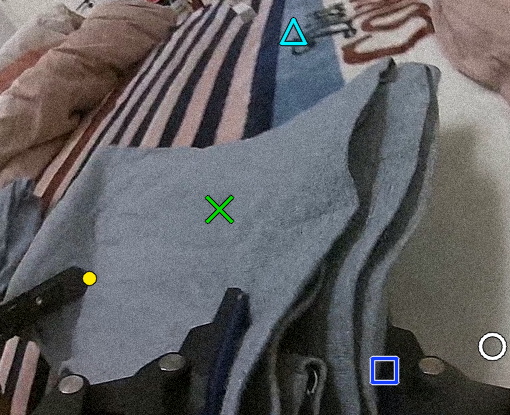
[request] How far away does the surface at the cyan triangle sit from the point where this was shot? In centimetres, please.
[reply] approximately 41.7 cm
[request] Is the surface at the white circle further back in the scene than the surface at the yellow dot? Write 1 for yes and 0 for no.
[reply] 0
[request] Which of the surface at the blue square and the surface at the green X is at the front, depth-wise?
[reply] the surface at the blue square
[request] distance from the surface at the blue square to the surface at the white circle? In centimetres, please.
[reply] approximately 6.2 cm
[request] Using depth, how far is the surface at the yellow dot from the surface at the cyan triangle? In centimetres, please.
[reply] approximately 38.6 cm
